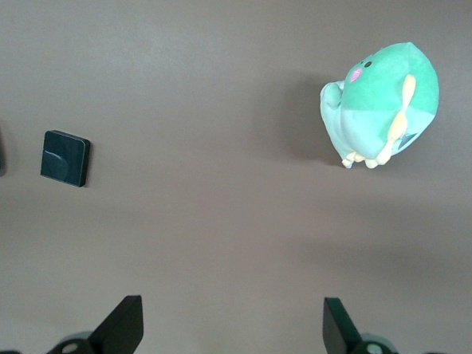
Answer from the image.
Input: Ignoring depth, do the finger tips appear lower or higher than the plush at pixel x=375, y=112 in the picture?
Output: lower
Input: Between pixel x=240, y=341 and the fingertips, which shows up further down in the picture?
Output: pixel x=240, y=341
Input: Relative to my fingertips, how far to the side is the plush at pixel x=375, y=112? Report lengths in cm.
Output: right: 14 cm
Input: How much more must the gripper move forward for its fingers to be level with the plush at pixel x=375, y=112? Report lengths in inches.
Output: 7 in
